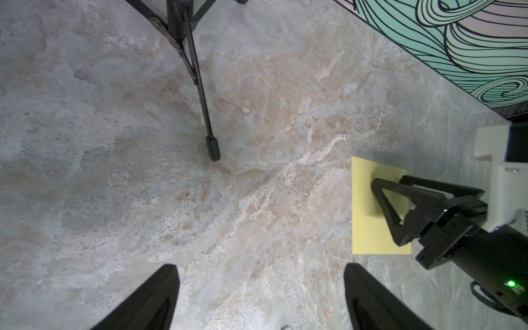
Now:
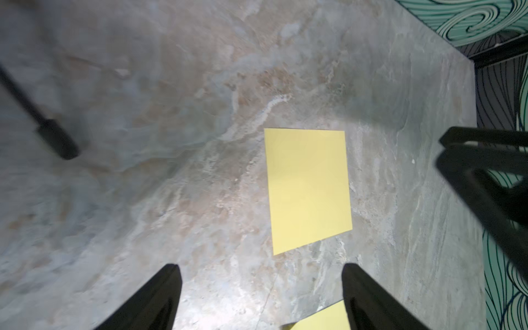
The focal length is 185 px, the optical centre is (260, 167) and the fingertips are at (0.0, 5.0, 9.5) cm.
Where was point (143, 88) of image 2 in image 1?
[255, 121]
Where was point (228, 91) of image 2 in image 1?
[305, 128]
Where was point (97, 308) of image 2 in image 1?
[211, 269]
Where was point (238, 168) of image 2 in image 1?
[308, 185]
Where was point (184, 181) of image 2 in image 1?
[273, 188]
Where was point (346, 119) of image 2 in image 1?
[391, 159]
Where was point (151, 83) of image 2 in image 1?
[260, 119]
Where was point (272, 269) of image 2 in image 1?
[328, 275]
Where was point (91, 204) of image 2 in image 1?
[218, 193]
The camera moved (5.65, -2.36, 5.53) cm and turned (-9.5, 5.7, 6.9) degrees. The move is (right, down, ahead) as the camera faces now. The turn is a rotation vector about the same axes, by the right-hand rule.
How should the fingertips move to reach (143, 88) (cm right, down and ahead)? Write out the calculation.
Match in image 1: (255, 121)
Lens distortion: small
Without the rotation = (255, 121) rotated by (9.5, -5.7, -6.9) degrees = (228, 88)
Parallax in x = 228 − 143 = 85 px
Pixels from centre = 228 − 260 = -32 px
Depth = (focal length × move right − pixels from centre × move ahead) / parallax = (185 × 5.65 − (-32) × 5.53) / 85 = (1045.25 − (-176.96)) / 85 = 1222.21 / 85 = 14.4 cm
Right of the camera ≈ -9.1 cm
Down from the camera ≈ -5.9 cm
From the fingertips = (right, down, depth) − fingertips = (-9.1, -5.9, 14.4) − (0.0, 5.0, 9.5) = (-9.1, -10.9, 4.9) cm
Between the fingers? no
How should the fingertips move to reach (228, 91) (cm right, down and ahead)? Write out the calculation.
Match in image 1: (305, 128)
Lens distortion: small
Without the rotation = (305, 128) rotated by (9.5, -5.7, -6.9) degrees = (281, 91)
Parallax in x = 281 − 228 = 53 px
Pixels from centre = 281 − 260 = 21 px
Depth = (focal length × move right − pixels from centre × move ahead) / parallax = (185 × 5.65 − 21 × 5.53) / 53 = (1045.25 − 116.13) / 53 = 929.12 / 53 = 17.5 cm
Right of the camera ≈ -3.1 cm
Down from the camera ≈ -6.8 cm
From the fingertips = (right, down, depth) − fingertips = (-3.1, -6.8, 17.5) − (0.0, 5.0, 9.5) = (-3.1, -11.8, 8.0) cm
Between the fingers? no
